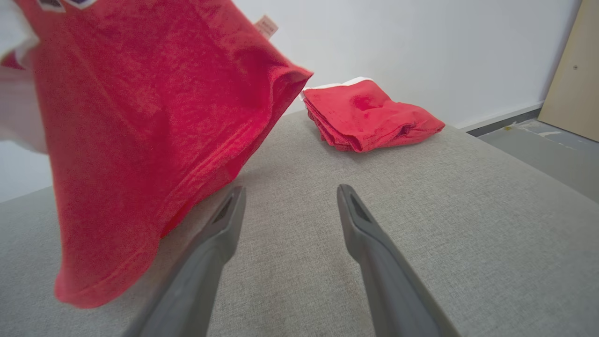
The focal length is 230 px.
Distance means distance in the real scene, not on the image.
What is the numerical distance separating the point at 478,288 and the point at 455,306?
0.02 meters

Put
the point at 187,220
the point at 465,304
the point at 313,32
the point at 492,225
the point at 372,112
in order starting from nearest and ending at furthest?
the point at 465,304, the point at 492,225, the point at 187,220, the point at 372,112, the point at 313,32

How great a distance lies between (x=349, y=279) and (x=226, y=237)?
0.11m

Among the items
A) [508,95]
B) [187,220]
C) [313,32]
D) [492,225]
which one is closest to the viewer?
[492,225]

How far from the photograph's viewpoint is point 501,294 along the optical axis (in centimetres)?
14.2

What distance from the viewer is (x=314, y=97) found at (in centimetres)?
30.8

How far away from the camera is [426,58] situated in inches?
23.69

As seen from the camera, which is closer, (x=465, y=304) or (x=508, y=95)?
(x=465, y=304)

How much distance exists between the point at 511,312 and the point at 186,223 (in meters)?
0.27

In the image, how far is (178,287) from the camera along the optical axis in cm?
6.1

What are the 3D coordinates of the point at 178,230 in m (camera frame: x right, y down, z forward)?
(-0.119, 0.045, 0.225)

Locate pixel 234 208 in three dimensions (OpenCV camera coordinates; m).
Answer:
(-0.027, 0.010, 0.094)

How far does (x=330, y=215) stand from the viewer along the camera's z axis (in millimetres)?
209

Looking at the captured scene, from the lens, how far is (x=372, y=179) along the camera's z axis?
0.24 m

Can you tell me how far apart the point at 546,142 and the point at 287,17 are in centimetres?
86.4

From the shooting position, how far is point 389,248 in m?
0.07

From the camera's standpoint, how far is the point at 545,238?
16.4 cm

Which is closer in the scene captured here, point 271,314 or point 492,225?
point 271,314

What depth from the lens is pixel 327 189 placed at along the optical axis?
0.771 ft

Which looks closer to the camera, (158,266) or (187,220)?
(158,266)

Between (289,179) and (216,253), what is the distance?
0.18 meters

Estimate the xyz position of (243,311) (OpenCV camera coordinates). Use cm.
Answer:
(-3.9, 8.8, 15.6)
